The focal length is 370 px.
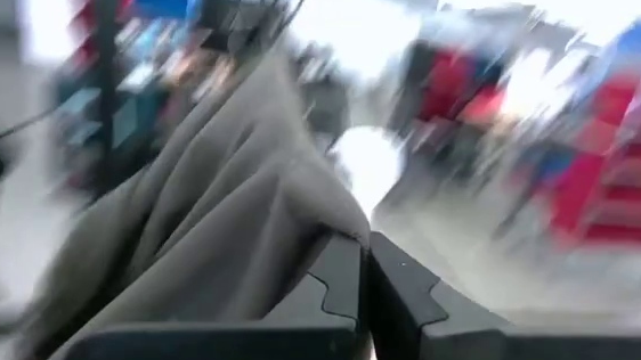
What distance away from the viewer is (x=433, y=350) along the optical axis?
54mm

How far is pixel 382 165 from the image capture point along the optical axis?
1938mm

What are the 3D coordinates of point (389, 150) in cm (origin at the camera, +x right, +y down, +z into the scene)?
(36.3, -15.3, 194.0)

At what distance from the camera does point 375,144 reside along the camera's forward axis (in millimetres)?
1946

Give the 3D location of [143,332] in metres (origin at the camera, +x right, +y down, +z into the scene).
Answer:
(-0.017, 0.014, 0.035)

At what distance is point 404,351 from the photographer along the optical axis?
0.067m

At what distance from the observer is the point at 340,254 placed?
8.5 centimetres

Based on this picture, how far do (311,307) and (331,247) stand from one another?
2.9 cm

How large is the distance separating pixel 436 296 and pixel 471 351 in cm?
2.2

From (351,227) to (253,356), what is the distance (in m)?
0.073

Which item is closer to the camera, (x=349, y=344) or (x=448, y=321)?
(x=349, y=344)

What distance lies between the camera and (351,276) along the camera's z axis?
75mm

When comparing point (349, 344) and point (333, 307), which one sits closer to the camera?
point (349, 344)

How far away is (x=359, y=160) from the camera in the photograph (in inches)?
75.26

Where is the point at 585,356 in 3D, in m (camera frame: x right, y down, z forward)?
(0.026, 0.017, 0.035)

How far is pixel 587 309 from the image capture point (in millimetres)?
2445

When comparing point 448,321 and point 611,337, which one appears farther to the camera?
point 448,321

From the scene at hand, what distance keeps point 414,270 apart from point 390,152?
1902 millimetres

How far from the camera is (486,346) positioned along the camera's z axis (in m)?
0.041

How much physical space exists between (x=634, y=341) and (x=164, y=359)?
4.5 cm
